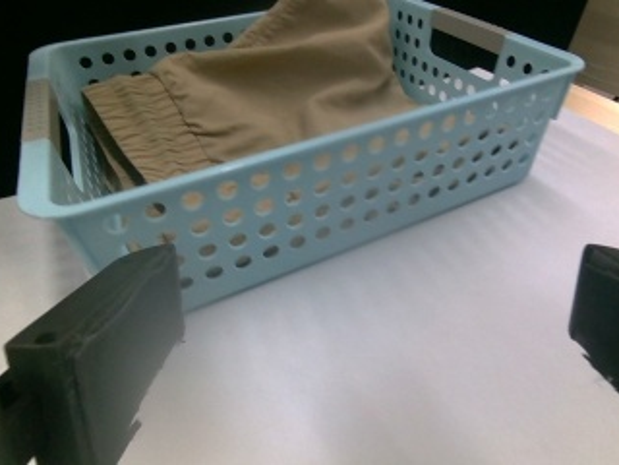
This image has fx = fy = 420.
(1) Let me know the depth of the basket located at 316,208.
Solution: 210 millimetres.
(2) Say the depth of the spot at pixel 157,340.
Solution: 82 millimetres.
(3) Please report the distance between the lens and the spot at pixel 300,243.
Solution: 225 millimetres.
